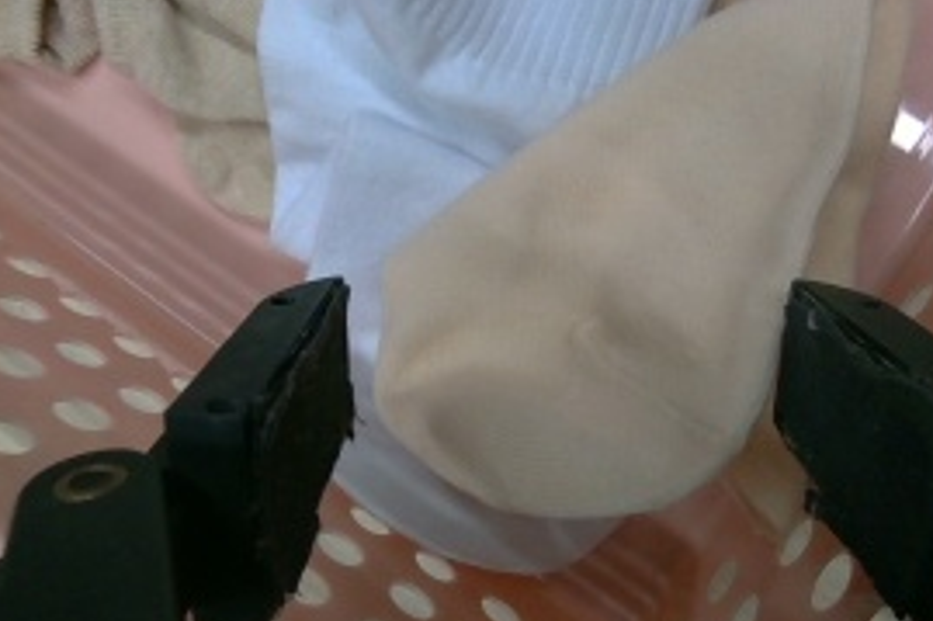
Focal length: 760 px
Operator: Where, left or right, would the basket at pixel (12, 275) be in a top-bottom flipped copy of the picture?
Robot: left
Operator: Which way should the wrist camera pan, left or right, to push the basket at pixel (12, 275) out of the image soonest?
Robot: right
